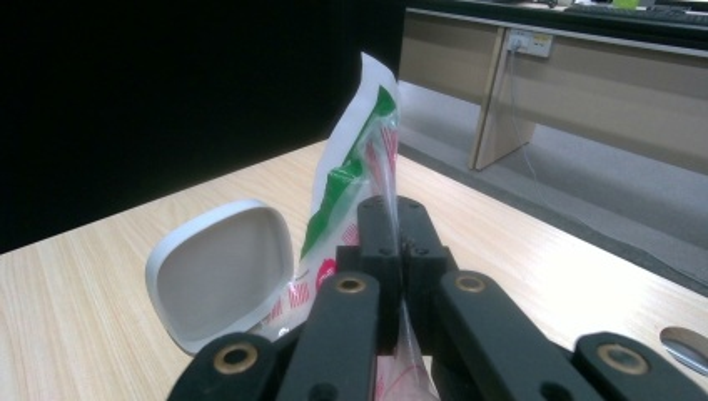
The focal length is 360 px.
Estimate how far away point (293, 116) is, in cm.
113.0
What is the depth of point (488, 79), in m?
1.60
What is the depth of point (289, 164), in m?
0.57
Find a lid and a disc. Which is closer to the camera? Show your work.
Lid: pixel (221, 279), depth ≈ 18.6 cm
Disc: pixel (687, 348), depth ≈ 31.8 cm
Comparison: 18.6 < 31.8
Closer to the camera: lid
